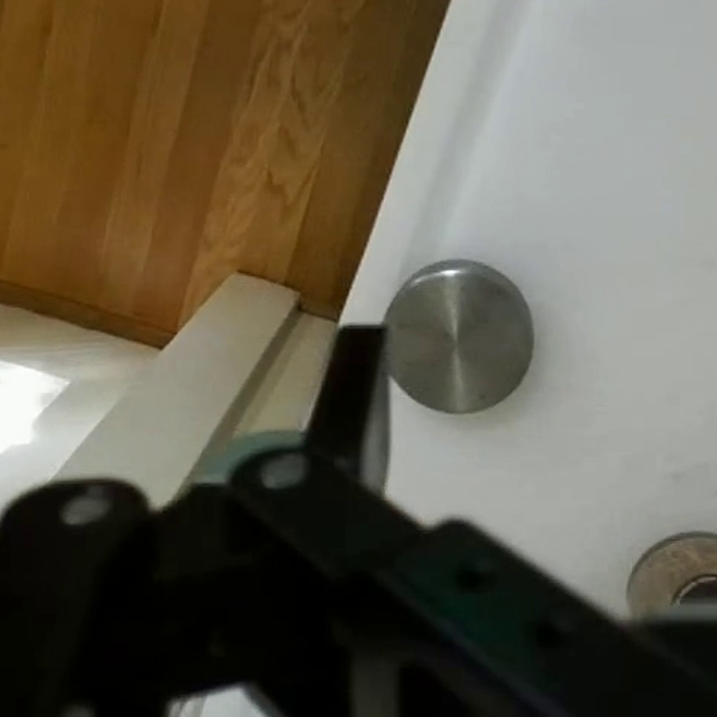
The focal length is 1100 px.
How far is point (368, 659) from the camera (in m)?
0.095
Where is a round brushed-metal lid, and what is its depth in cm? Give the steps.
Location: (460, 314)
Edge pixels: (458, 260), (458, 413)
Size in the image = 413 − 260 = 153 px
Physical size ≈ 4.5 cm
Depth = focal length × physical size / size in the image = 1100 × 4.5 / 153 = 32.4 cm
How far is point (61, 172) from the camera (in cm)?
131.8
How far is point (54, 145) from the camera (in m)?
1.309
